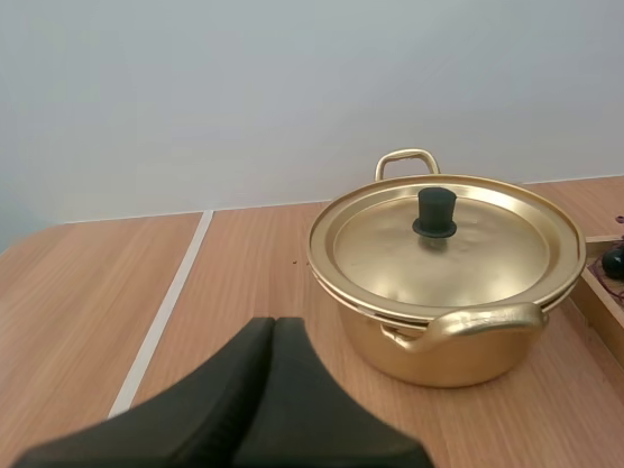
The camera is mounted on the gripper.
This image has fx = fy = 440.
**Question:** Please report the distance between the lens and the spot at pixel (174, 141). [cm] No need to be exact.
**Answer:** It's about 46 cm away.

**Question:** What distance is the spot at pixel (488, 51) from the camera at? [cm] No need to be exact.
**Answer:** Somewhere near 41 cm.

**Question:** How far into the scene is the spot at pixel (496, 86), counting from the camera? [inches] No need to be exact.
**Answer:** 17 in, roughly.

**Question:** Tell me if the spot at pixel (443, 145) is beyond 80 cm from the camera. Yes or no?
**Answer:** no

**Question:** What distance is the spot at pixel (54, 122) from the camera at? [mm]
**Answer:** That's 455 mm.

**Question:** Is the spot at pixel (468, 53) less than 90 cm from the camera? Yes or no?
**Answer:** yes

